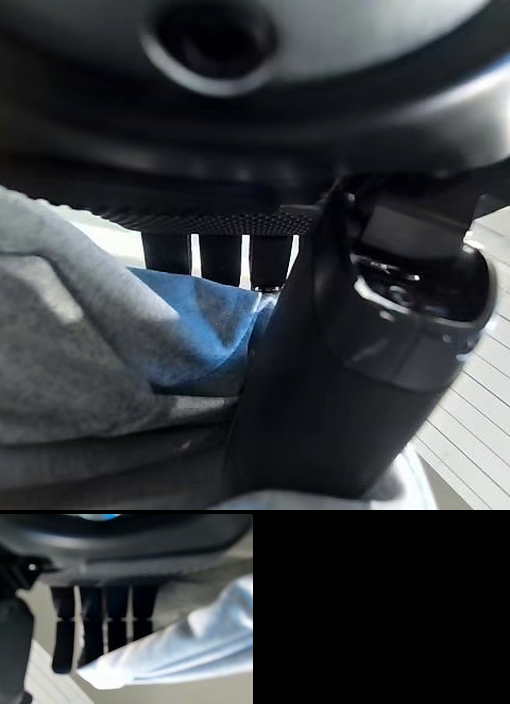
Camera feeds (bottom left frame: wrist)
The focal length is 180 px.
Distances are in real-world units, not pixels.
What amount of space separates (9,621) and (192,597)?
0.239 feet

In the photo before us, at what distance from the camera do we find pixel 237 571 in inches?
2.85

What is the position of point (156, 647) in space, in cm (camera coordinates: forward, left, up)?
(7.6, -1.3, -1.6)

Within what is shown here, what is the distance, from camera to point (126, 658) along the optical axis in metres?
0.083

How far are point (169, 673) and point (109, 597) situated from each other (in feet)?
0.154

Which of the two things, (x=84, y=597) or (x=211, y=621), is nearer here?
(x=211, y=621)

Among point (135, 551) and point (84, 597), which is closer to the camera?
point (135, 551)

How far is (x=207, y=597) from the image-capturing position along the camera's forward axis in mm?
80

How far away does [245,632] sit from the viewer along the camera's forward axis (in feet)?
0.204

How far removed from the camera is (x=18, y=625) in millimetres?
61

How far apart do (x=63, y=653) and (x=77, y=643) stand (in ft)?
0.035

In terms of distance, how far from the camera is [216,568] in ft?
0.254

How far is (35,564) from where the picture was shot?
0.061 m

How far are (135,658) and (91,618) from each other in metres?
0.035

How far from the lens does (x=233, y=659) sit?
6.8 centimetres

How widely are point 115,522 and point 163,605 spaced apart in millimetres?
50

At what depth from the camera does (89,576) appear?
7.5 cm

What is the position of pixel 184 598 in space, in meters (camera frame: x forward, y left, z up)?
(0.085, -0.026, 0.005)

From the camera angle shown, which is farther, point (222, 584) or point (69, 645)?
point (69, 645)

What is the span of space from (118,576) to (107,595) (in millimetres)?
21

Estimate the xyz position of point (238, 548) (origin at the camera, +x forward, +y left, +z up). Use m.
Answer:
(0.072, -0.041, 0.022)
